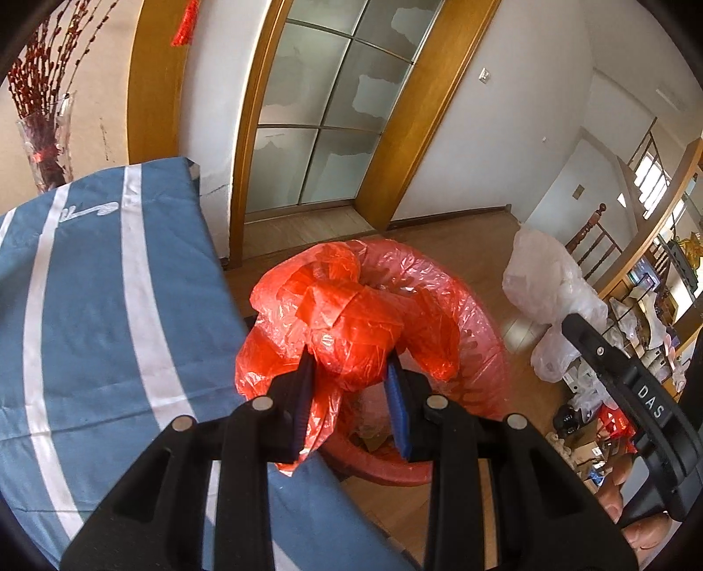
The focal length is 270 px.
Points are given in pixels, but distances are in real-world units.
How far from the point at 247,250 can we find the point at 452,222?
5.802 feet

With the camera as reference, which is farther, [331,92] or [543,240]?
[331,92]

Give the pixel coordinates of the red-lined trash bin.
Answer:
[457, 308]

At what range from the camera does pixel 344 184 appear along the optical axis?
161.9 cm

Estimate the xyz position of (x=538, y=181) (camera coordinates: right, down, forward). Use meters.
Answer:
(2.967, -1.662, 3.221)

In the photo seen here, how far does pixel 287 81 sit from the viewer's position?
884mm

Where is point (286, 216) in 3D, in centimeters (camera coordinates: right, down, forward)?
(-36.9, -41.6, 152.8)

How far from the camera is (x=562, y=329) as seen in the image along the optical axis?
139 mm

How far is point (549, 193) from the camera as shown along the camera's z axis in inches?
146.47

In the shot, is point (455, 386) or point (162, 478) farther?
point (455, 386)

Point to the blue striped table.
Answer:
(110, 308)

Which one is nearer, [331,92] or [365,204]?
[331,92]

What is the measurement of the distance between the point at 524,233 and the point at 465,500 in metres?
0.150

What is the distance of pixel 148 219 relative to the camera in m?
0.235

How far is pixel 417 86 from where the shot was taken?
3.718ft

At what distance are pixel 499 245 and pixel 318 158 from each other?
195.8 cm

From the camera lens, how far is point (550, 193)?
3.713 m

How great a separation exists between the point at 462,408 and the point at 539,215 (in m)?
5.390

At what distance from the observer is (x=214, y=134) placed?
65.9cm
